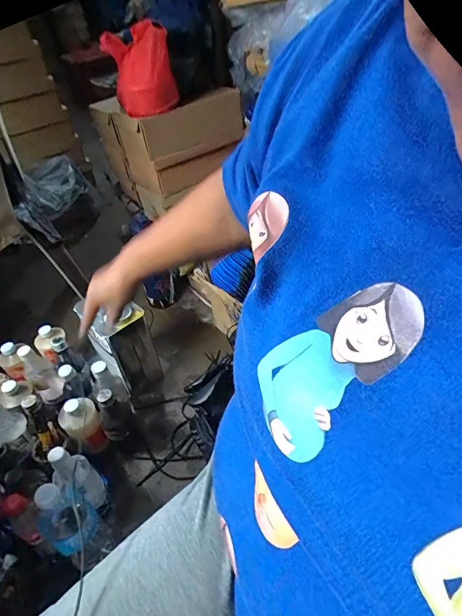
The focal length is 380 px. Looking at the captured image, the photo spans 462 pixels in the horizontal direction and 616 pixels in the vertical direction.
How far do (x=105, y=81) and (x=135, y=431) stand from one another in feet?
6.509

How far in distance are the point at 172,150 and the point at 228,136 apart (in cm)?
21.6

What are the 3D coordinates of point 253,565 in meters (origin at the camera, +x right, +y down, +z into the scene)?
(0.012, 0.141, 0.209)

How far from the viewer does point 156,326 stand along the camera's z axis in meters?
1.172

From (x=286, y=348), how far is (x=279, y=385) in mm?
18

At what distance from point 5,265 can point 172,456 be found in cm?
84.8

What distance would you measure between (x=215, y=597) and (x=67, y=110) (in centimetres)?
182.3

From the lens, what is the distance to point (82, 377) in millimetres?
849

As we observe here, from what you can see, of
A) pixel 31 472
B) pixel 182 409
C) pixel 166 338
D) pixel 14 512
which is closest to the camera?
pixel 14 512

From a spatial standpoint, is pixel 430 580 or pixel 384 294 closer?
pixel 430 580

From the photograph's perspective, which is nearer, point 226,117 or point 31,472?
point 31,472

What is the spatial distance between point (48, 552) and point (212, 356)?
540 mm

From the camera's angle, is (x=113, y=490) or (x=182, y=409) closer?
(x=113, y=490)

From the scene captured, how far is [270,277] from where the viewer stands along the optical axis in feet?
0.682

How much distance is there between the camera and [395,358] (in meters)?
0.155

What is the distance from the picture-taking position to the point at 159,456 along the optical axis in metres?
0.835

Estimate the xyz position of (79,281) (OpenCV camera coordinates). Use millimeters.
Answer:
(-444, -76, 1114)

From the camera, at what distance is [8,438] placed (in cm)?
75.7

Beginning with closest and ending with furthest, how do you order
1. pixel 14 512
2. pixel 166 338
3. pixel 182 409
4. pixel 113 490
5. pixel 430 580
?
1. pixel 430 580
2. pixel 14 512
3. pixel 113 490
4. pixel 182 409
5. pixel 166 338

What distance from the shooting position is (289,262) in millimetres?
206

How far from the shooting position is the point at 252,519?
21.5 cm

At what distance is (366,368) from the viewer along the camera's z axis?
159 mm

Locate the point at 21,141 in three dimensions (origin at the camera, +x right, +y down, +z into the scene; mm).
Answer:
(-853, -677, 1555)
